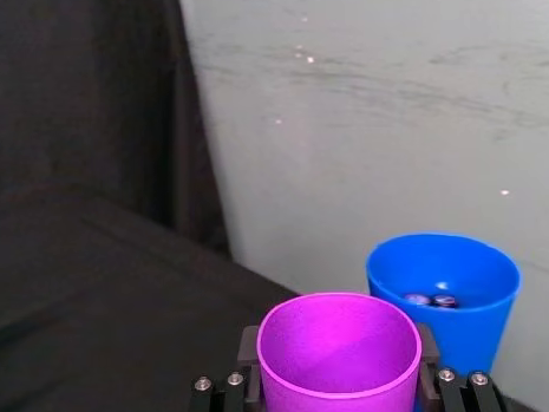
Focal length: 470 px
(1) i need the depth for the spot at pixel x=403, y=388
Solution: Close to 12.9 centimeters.
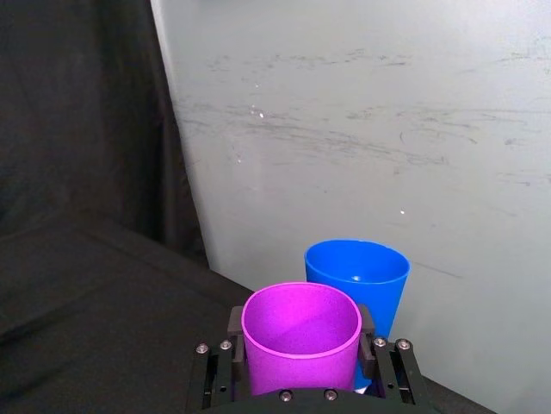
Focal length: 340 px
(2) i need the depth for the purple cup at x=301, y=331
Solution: Close to 17.1 centimeters.
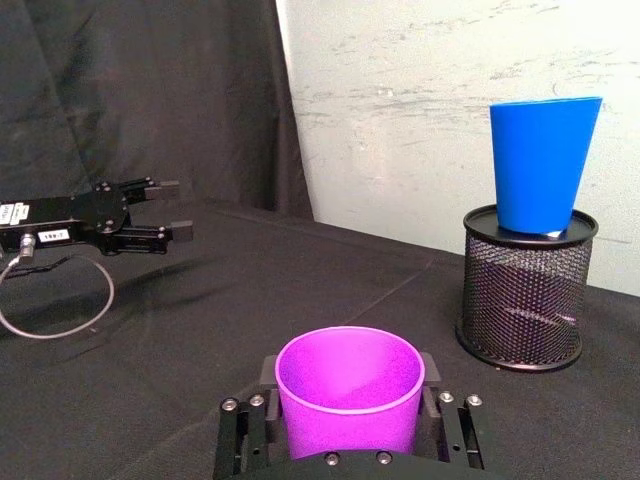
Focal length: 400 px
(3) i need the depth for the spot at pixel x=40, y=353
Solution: Close to 34.8 centimeters.
